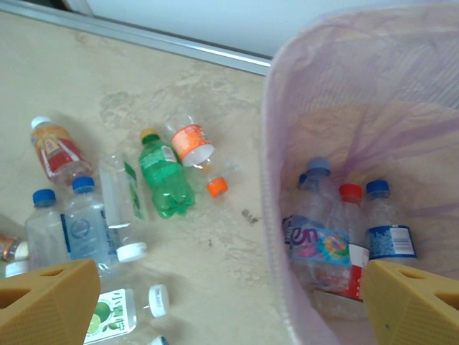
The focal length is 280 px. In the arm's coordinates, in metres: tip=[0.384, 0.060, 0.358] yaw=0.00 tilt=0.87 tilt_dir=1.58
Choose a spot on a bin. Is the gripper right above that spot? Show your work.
Bin: at (277, 180)
Where the gripper would land: (234, 286)
Gap right in the image ≈ 0.026 m
Gap up in the image ≈ 0.053 m
Image right, in the arm's axes = (cos(yaw), sin(yaw)) = (cos(0.00), sin(0.00)) = (1.000, 0.000)
Image up, in the arm's axes = (-sin(yaw), cos(yaw)) = (0.000, 1.000)
Move = gap right * image right + gap up * image up = 0.026 * (1.000, 0.000) + 0.053 * (0.000, 1.000) = (0.026, 0.053) m
Goal = tip + move = (0.384, 0.060) + (0.026, 0.053) = (0.410, 0.113) m
Distance to move = sqrt(0.026^2 + 0.053^2) = 0.059 m
Lined up (within 0.02 m)? 0.059 >= 0.02, so no
